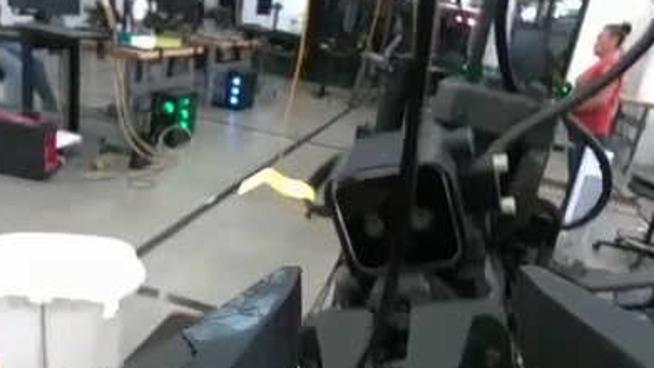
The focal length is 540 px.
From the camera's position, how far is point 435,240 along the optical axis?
0.202 metres

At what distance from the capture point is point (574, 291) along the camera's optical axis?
0.287ft

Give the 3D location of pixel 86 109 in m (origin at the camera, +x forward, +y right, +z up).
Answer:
(4.649, -2.005, 0.617)

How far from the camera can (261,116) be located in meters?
6.306

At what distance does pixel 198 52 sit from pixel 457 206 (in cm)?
532.1

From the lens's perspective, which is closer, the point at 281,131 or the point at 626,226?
the point at 626,226

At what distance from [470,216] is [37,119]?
397.9 cm

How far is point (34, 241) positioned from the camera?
1710 millimetres

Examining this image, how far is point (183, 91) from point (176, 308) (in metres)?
2.943

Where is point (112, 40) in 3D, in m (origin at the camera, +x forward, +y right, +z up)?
(4.271, -1.633, 1.091)

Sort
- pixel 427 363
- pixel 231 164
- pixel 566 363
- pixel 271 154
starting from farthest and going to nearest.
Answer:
pixel 271 154, pixel 231 164, pixel 427 363, pixel 566 363

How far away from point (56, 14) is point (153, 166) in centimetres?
126.6

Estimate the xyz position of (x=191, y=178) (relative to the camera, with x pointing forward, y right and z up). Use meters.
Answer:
(4.266, -1.043, 0.041)

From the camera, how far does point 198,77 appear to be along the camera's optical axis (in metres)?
5.937

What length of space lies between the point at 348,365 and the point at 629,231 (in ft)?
14.616

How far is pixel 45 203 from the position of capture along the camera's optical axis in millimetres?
3432

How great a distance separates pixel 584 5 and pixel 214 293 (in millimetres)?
4571

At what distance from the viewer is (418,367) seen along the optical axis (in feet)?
0.536

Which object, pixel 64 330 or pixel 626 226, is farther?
pixel 626 226

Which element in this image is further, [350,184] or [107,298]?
[107,298]

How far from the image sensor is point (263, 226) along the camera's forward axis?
11.926 feet

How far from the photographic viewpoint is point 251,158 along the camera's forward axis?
16.367 feet

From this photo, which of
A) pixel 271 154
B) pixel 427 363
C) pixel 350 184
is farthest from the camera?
pixel 271 154
